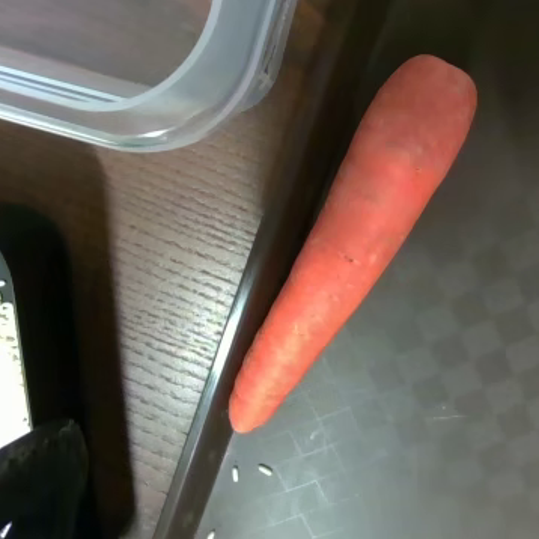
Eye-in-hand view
**Edge to edge, how wide is the short orange carrot, in inches?**
1.0 inches

**Next: overall length of the short orange carrot. [inches]**
5.1 inches

**What distance separates the short orange carrot from the camera, in inches?**
5.3 inches

